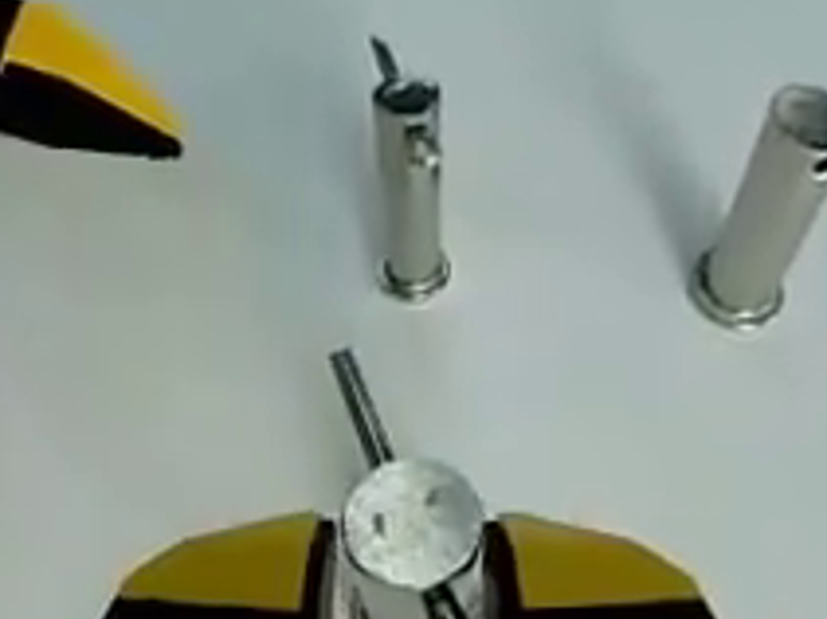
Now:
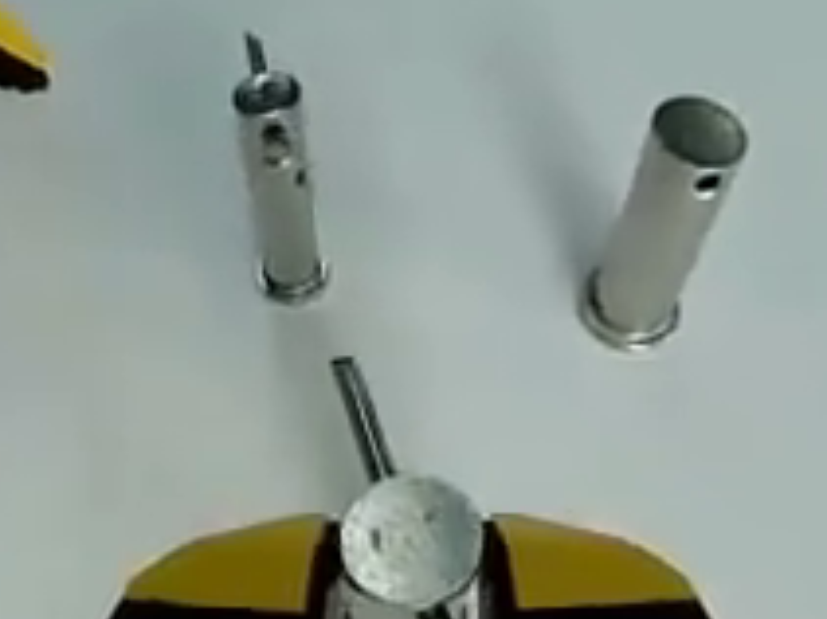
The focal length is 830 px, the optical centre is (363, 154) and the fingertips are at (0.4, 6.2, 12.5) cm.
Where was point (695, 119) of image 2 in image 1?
[809, 105]
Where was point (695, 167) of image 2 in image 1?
[813, 151]
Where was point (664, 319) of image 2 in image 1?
[769, 299]
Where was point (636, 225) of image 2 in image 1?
[750, 208]
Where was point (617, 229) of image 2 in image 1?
[731, 213]
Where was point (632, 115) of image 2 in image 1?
[744, 106]
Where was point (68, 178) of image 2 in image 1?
[169, 197]
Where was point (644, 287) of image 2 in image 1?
[753, 269]
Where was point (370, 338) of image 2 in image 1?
[493, 332]
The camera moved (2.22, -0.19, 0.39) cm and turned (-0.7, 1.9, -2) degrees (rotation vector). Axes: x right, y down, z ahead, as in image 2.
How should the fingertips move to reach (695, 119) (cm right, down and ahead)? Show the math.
Match in image 1: (809, 105)
Lens distortion: too large to triangulate
Depth by eye ~ 15.3 cm
Right of the camera ~ 6.5 cm
Down from the camera ~ -0.7 cm
From the fingertips = (right, down, depth) - fingertips = (6.5, -0.7, 15.3) - (0.4, 6.2, 12.5) = (6.1, -6.9, 2.8) cm
Between the fingers? no
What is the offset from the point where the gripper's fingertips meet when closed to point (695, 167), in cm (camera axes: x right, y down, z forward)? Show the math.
Match in image 1: (813, 151)
Lens distortion: too large to triangulate
Depth by eye ~ 14.7 cm
Right of the camera ~ 6.2 cm
Down from the camera ~ 0.2 cm
From the fingertips = (right, down, depth) - fingertips = (6.2, 0.2, 14.7) - (0.4, 6.2, 12.5) = (5.8, -6.0, 2.2) cm
Between the fingers? no
